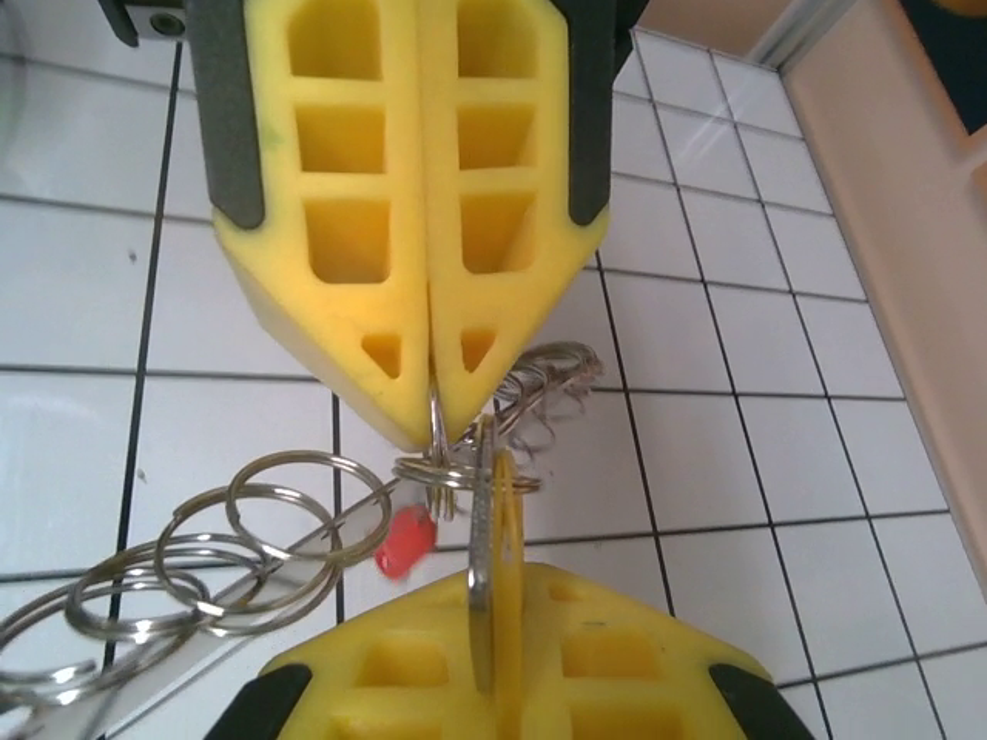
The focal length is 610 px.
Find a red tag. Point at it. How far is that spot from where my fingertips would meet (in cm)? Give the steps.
Where the fingertips would meet: pixel (506, 601), depth ≈ 9.3 cm
Red tag: pixel (412, 532), depth ≈ 32.2 cm
Forward = object depth − fingertip depth = 32.2 − 9.3 = 22.9 cm
Right of the fingertips ≈ -4.5 cm
Down from the fingertips ≈ 4.8 cm
Straight-line distance = √(forward² + right² + down²) = √(22.9² + (-4.5)² + 4.8²) = 23.8 cm
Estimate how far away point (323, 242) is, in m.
0.08
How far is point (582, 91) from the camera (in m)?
0.08
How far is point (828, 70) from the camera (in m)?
0.68
